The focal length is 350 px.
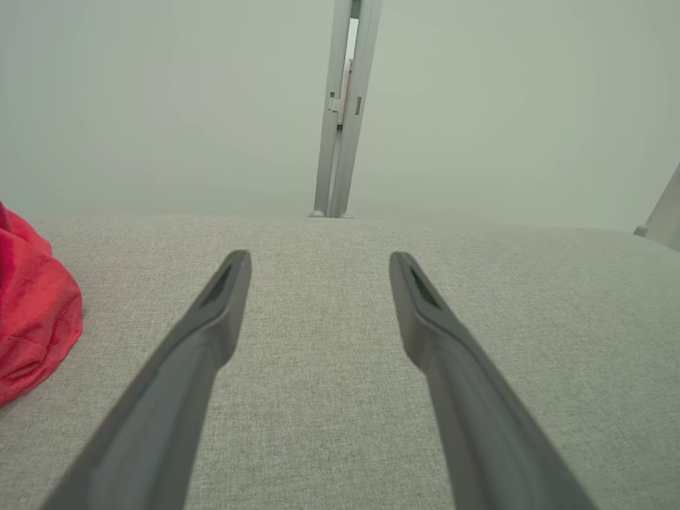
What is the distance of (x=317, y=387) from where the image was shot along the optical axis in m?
0.242

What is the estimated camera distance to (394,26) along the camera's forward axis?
0.651 metres

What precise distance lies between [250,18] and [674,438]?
0.772 meters

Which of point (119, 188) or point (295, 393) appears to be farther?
point (119, 188)

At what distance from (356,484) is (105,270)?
0.285 meters

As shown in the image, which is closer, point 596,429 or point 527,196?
point 596,429

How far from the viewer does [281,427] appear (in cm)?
21.5

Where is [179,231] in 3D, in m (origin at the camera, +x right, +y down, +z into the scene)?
(-0.192, -0.029, 0.398)

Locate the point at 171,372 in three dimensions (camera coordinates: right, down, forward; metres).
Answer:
(-0.032, 0.023, 0.064)

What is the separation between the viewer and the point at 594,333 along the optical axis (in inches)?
13.42

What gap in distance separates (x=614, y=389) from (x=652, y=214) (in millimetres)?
1072

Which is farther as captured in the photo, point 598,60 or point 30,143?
point 598,60

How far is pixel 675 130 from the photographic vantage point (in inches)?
36.50

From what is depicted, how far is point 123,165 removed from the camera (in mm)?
674

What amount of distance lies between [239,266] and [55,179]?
0.810m

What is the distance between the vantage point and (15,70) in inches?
21.45

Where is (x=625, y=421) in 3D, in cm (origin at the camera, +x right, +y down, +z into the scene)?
(20.7, 12.1, 26.4)

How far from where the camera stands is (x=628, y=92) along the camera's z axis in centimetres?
83.8

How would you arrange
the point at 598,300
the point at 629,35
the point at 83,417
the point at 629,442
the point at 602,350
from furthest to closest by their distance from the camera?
the point at 629,35
the point at 598,300
the point at 602,350
the point at 629,442
the point at 83,417

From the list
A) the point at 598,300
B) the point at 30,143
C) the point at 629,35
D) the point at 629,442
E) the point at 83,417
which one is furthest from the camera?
the point at 629,35

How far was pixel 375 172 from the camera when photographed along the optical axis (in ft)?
2.621

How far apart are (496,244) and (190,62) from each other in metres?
0.613

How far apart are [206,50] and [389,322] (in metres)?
0.606
